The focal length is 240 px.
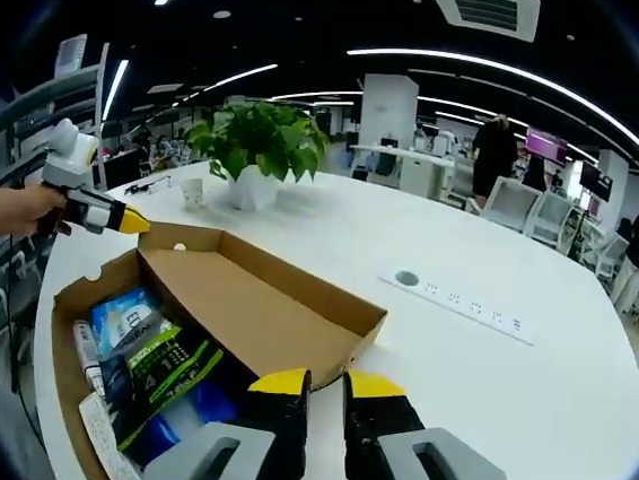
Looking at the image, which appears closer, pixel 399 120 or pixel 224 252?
pixel 224 252

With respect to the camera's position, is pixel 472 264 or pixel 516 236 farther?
pixel 516 236

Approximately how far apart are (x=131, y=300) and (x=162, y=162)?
18.840ft

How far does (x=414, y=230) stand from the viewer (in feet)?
1.868

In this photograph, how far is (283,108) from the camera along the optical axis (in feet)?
1.722

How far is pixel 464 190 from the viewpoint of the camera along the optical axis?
245.8cm

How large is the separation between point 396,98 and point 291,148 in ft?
17.838

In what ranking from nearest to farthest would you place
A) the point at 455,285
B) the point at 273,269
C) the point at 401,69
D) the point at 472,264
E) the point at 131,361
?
the point at 131,361, the point at 273,269, the point at 455,285, the point at 472,264, the point at 401,69

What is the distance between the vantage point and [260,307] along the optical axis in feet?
0.797

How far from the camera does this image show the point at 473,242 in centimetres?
54.0

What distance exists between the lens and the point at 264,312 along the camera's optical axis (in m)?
0.235

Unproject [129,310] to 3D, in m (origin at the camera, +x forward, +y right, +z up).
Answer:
(0.231, -0.252, -0.085)

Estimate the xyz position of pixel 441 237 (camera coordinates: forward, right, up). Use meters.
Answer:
(0.543, 0.305, 0.010)

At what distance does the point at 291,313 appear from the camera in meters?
0.257

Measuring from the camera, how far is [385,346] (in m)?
0.256

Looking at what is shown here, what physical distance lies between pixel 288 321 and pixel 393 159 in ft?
15.690

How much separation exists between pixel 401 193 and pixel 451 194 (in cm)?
213.8

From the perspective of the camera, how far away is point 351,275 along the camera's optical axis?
0.386 m

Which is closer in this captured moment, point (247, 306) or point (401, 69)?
point (247, 306)

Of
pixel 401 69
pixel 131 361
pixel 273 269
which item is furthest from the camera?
pixel 401 69

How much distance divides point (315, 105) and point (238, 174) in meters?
6.088

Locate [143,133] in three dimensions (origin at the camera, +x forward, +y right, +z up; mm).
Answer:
(4411, -4429, 2797)

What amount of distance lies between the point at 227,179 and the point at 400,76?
563.7 centimetres
